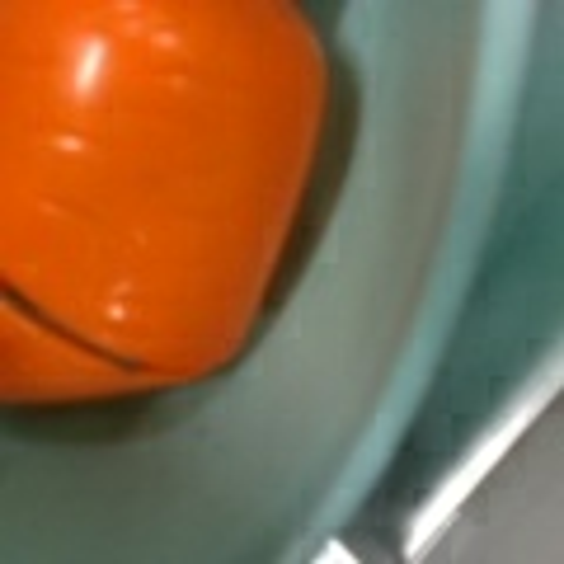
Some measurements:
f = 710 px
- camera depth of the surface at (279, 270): 77 mm
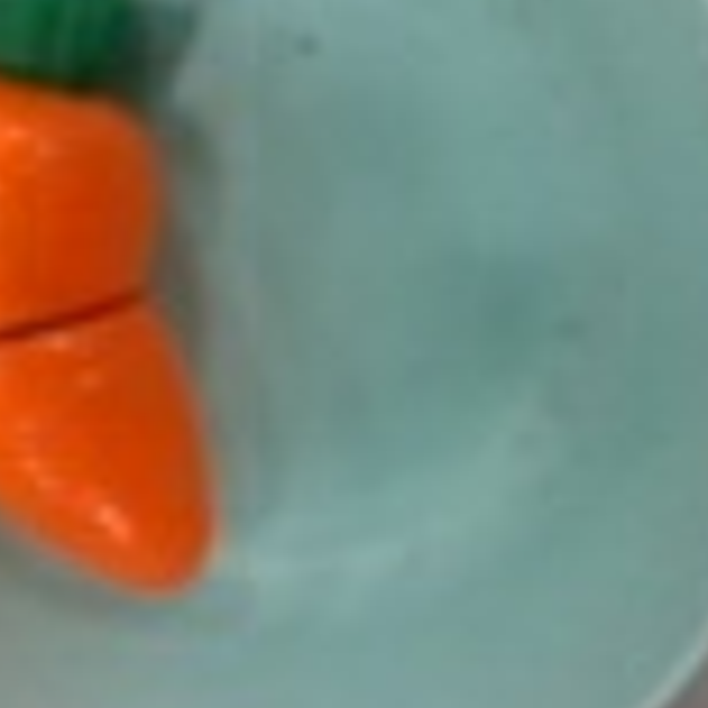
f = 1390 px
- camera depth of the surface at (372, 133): 192 mm
